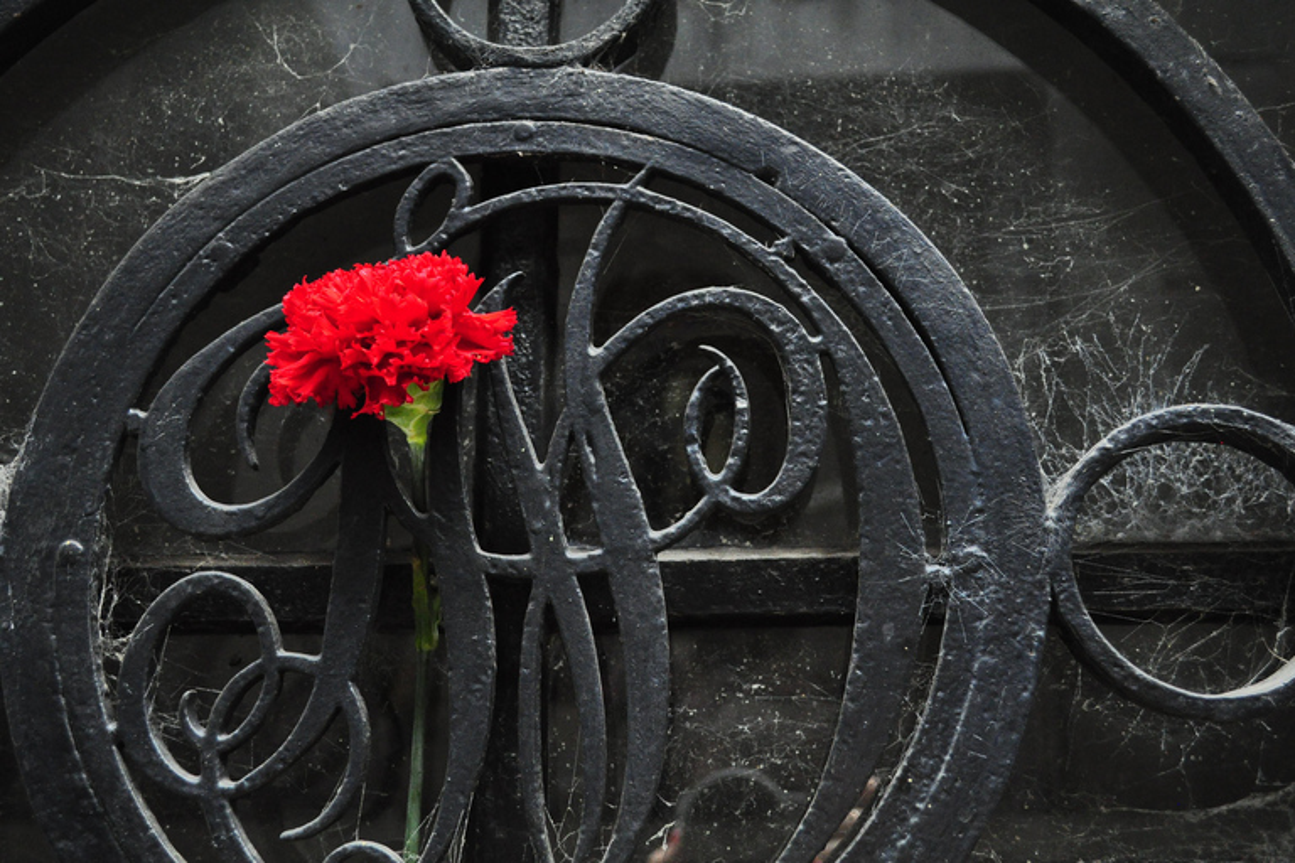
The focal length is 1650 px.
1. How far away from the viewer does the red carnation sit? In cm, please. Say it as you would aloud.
Forty-six centimetres
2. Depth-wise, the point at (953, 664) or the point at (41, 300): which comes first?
The point at (953, 664)
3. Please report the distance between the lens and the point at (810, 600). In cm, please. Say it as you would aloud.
Fifty-two centimetres
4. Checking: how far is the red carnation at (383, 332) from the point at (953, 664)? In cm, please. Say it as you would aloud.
Nineteen centimetres
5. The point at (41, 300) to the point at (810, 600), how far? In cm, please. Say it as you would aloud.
Twenty-eight centimetres
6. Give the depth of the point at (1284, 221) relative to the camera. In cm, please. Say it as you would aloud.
Fifty-two centimetres
